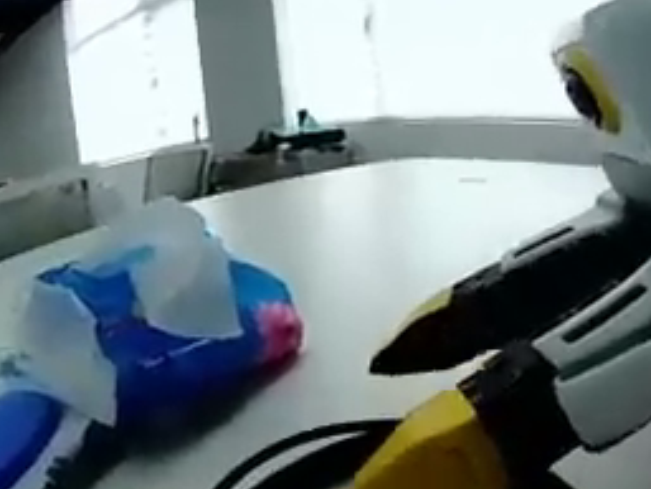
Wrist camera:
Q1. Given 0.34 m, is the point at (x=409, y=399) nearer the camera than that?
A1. yes

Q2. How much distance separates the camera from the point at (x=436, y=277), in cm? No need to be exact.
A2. about 44 cm

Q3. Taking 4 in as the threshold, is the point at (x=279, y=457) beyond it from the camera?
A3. yes

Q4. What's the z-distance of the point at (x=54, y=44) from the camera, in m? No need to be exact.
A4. about 3.88 m

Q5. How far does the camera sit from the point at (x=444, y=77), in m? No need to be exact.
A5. about 2.21 m

